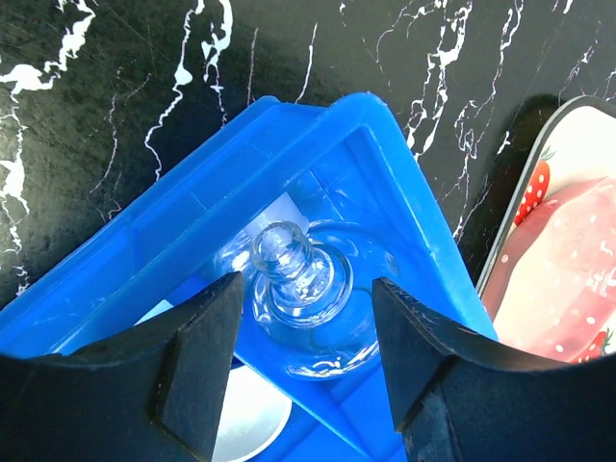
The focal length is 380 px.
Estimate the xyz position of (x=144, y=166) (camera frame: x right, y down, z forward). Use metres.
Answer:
(-0.074, -0.030, 0.167)

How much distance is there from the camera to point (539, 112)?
0.264 metres

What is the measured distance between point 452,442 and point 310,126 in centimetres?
8.4

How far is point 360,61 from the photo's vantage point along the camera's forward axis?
0.633 feet

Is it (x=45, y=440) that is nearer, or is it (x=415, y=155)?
(x=45, y=440)

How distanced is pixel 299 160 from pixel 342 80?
10.4 centimetres

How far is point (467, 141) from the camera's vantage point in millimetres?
244

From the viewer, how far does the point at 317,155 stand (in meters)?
0.109

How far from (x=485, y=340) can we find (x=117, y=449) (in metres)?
0.076

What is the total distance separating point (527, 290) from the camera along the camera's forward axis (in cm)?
31.4

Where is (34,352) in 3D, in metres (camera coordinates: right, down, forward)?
(-0.088, 0.038, 0.119)

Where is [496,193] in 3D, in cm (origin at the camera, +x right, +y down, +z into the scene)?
(13.8, -3.0, 27.5)

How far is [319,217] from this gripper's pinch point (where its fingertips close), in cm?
5.1

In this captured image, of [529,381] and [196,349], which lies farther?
[196,349]

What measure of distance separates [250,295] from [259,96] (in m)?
0.093

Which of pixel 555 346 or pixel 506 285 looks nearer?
pixel 506 285

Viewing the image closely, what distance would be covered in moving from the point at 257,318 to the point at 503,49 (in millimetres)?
218

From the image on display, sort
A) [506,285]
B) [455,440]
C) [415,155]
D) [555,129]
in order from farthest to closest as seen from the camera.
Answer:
[506,285]
[555,129]
[415,155]
[455,440]

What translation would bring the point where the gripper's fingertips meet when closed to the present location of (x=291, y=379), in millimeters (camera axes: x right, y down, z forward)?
(-7, 50, 29)

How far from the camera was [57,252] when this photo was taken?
164 millimetres

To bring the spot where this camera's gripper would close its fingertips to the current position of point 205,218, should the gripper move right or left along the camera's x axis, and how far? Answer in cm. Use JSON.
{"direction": "left", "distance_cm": 2.7}

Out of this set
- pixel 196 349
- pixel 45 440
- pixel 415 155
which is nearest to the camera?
pixel 45 440

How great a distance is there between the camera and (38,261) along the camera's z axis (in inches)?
6.39

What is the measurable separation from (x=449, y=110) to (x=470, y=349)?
0.189 m

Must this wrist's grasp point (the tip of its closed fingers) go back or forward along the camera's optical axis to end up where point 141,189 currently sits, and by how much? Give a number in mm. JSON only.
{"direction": "forward", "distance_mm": 21}

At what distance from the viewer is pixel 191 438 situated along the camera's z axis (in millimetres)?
91

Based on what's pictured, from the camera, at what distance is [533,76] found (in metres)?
0.249
